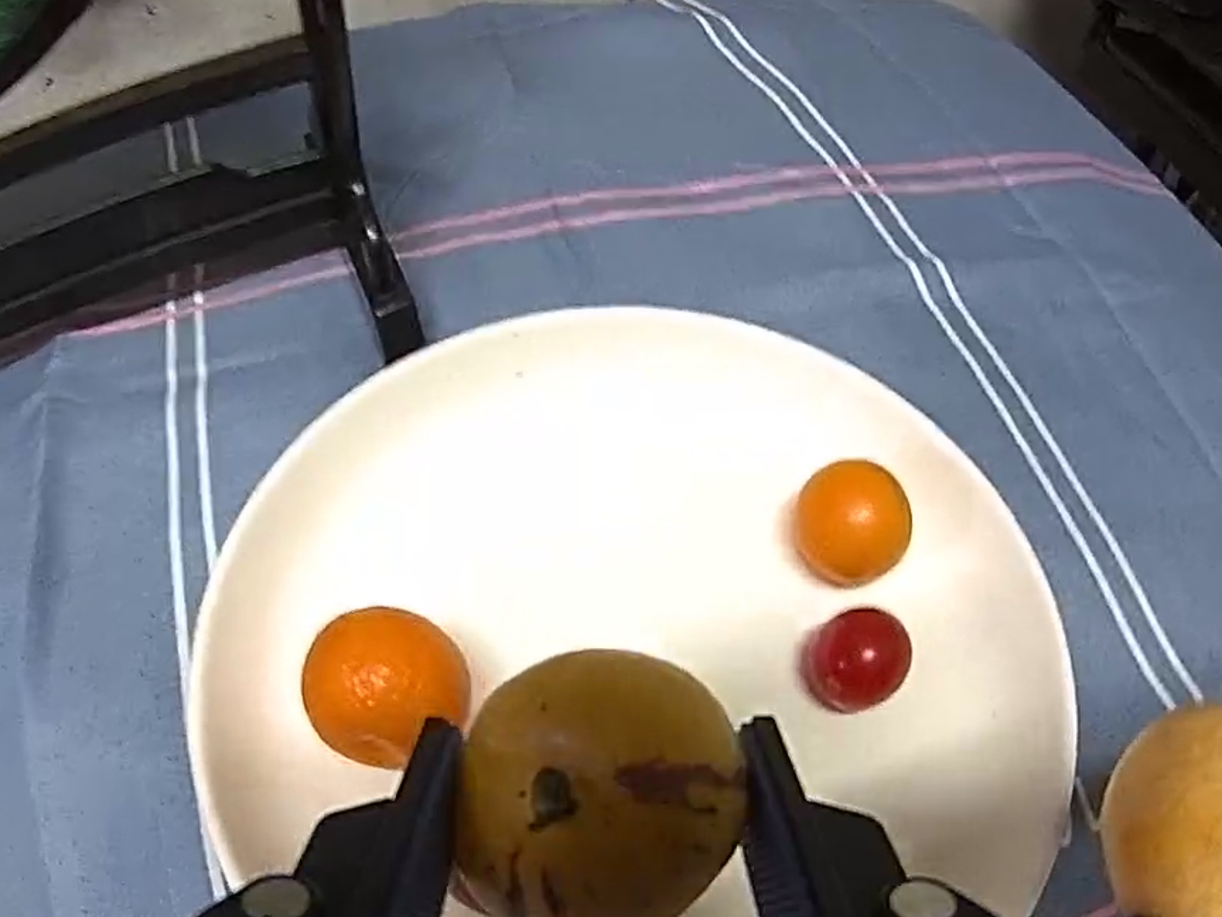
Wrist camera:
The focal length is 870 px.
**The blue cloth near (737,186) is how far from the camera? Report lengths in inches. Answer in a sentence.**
The blue cloth near (737,186) appears at a camera distance of 15 in.

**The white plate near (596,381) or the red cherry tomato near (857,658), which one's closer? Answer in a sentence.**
Between the red cherry tomato near (857,658) and the white plate near (596,381), the one that comes first in depth is the red cherry tomato.

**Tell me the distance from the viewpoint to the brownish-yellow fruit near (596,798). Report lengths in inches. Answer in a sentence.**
The estimated depth of the brownish-yellow fruit near (596,798) from the camera is 4 in.

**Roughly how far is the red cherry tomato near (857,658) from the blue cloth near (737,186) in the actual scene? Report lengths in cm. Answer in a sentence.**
The Euclidean distance from the red cherry tomato near (857,658) to the blue cloth near (737,186) measures 23 cm.

